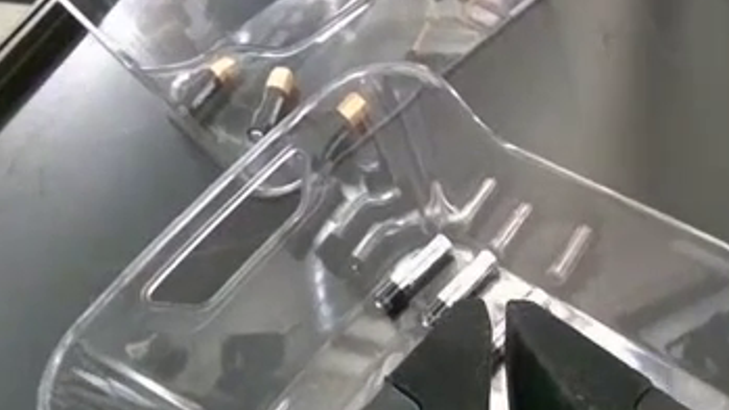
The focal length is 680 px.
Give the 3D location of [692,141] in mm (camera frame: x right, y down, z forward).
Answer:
(157, -30, 309)

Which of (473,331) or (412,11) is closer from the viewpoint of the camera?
(473,331)

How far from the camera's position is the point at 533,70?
364 millimetres

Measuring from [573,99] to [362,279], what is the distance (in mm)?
144

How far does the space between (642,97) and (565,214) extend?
0.081m

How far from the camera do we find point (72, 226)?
39.3 cm

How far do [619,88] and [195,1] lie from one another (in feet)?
0.871

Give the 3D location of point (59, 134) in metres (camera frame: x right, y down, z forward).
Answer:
(-0.191, -0.044, 0.448)

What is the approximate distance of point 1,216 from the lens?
41.6cm

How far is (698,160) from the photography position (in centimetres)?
30.2

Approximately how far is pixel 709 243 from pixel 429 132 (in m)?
0.149

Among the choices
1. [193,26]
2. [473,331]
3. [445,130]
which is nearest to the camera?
[473,331]

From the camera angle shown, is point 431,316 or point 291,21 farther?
point 291,21

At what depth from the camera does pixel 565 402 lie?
6.9 cm

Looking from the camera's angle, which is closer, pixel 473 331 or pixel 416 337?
pixel 473 331

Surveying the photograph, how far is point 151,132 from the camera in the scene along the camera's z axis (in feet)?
1.386

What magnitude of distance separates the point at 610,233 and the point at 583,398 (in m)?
0.242

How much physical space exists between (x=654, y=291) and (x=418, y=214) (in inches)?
4.52

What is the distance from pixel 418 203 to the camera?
0.332 meters

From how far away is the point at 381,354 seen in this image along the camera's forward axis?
0.943 ft

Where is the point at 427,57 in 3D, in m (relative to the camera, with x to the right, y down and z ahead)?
(0.037, -0.085, 0.392)

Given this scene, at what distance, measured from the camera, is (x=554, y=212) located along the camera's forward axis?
12.15 inches

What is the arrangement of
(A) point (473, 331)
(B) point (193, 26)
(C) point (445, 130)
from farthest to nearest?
(B) point (193, 26), (C) point (445, 130), (A) point (473, 331)
